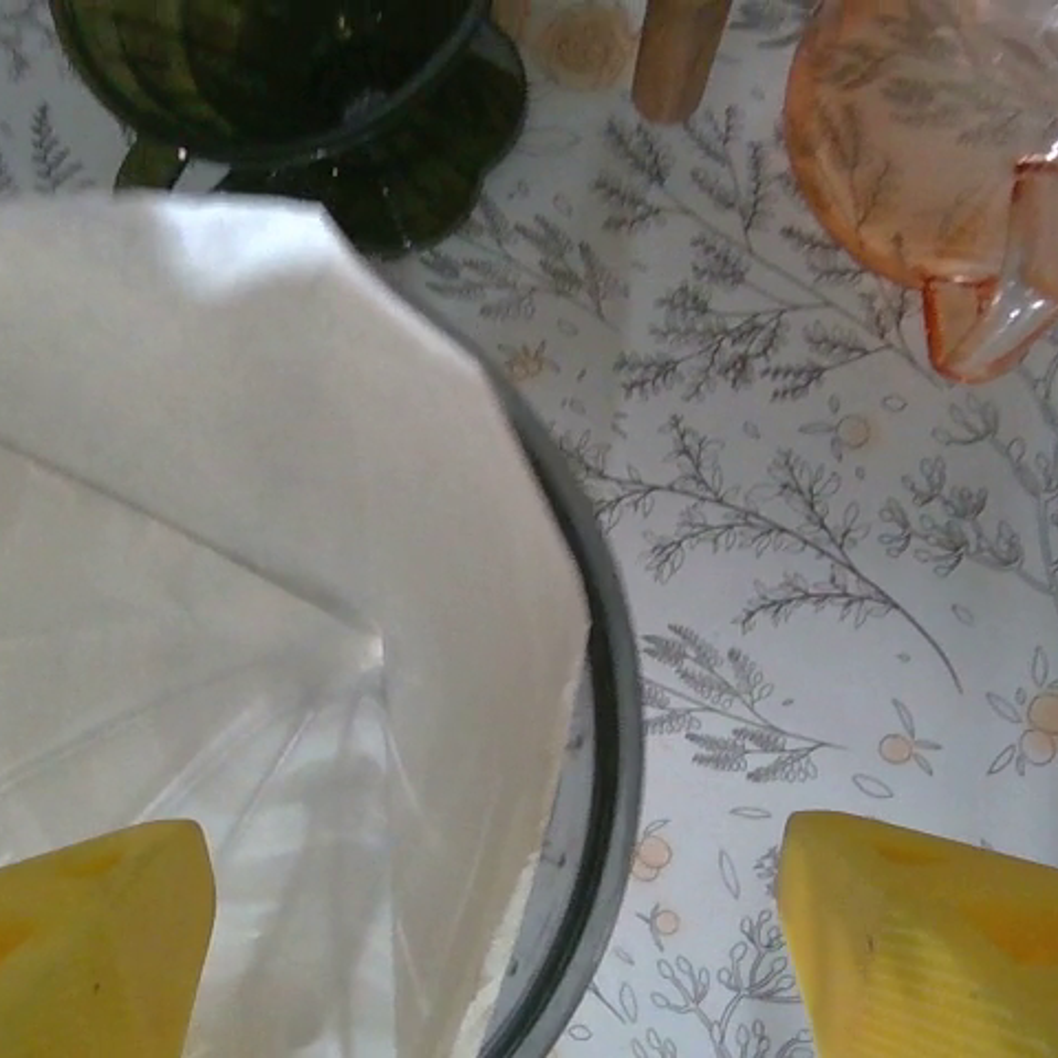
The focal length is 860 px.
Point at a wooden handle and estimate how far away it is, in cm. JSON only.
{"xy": [682, 34], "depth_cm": 20.0}
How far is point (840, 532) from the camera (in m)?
0.243
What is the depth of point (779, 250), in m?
0.247
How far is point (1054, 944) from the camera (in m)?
0.071
